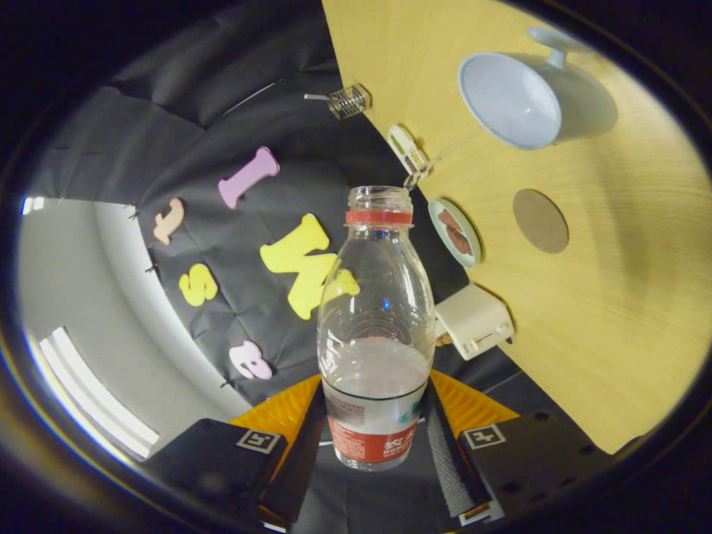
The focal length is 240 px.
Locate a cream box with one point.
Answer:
(475, 320)

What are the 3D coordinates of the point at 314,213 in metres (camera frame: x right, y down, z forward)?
(-0.137, -0.203, 0.777)

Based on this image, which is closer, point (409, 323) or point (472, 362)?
point (409, 323)

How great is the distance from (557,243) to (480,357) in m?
0.72

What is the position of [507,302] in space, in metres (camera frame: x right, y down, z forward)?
(0.325, 0.085, 0.445)

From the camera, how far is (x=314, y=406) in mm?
104

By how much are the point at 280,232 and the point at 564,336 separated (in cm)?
85.6

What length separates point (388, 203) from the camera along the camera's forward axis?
10.0 centimetres

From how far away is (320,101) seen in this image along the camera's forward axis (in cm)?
70.2

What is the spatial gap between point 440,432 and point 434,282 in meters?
0.69

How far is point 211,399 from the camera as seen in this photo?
1518mm

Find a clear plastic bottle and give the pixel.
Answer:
(375,319)

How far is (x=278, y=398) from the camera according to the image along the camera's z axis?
10.2 cm

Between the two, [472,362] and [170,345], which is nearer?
[472,362]

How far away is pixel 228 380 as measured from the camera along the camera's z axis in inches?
41.16

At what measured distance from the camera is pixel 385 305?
97mm

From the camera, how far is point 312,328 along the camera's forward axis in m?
0.86

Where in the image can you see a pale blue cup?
(520, 100)

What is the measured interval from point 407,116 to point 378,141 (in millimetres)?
331

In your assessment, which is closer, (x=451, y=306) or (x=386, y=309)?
(x=386, y=309)

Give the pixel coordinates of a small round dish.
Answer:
[455,232]

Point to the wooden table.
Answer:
[630,311]

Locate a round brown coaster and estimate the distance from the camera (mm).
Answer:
(541, 221), 229 mm
